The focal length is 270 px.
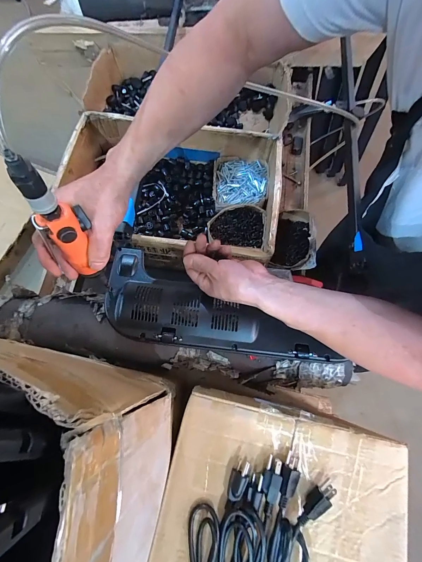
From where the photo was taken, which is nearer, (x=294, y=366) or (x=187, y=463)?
(x=187, y=463)

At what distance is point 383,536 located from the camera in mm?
376

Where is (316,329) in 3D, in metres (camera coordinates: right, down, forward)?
(0.148, 0.068, 0.375)

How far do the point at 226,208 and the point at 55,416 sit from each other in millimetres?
638

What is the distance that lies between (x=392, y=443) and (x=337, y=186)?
1579 millimetres

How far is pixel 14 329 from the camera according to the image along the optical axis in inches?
20.06

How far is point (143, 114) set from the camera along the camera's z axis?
32.6 cm

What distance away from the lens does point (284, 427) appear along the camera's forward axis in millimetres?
410

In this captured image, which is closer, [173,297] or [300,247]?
[173,297]

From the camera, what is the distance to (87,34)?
79.8 cm

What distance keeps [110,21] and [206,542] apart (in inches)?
53.48

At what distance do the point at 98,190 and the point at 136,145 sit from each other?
0.072m

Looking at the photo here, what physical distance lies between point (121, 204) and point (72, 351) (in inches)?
12.86

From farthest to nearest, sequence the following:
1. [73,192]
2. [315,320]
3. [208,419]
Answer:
[208,419]
[315,320]
[73,192]

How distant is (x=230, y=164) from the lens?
765 mm

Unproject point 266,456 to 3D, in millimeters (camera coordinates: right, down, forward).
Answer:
(85, 267, 406)

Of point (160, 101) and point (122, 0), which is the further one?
point (122, 0)

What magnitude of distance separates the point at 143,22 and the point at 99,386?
1113mm

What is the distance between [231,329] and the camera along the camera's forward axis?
0.467 meters

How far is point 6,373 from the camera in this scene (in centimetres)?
16.3

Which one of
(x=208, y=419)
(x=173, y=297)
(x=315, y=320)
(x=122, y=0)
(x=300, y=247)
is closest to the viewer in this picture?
(x=315, y=320)

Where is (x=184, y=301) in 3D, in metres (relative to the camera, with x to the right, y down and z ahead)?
(-0.048, 0.037, 0.483)

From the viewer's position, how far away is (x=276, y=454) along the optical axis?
40.8 cm
